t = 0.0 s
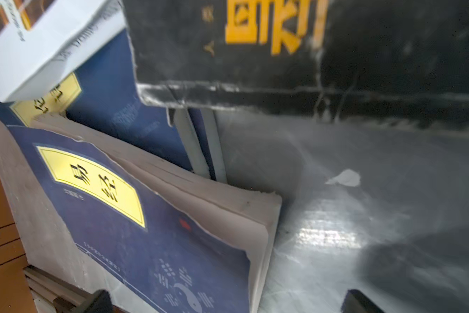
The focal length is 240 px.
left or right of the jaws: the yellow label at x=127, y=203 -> Left.
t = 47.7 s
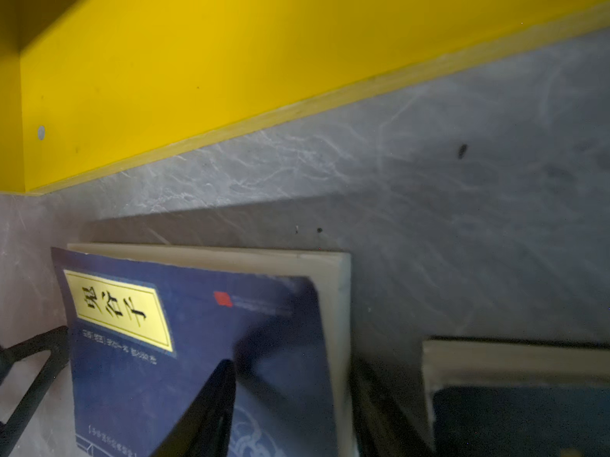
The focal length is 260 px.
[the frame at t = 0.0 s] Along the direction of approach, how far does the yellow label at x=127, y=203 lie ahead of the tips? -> 2.3 in.
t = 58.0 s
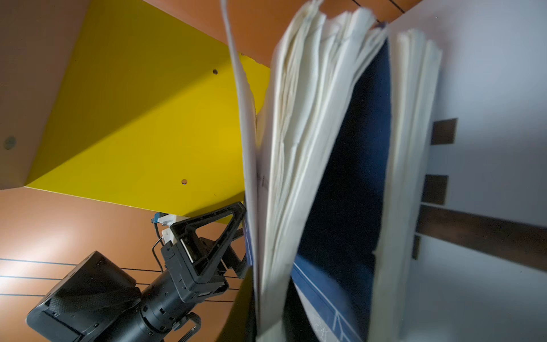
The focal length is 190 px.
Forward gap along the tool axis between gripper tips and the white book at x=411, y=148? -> 0.5 in.
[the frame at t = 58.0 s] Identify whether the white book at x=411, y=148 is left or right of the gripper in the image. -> Right.
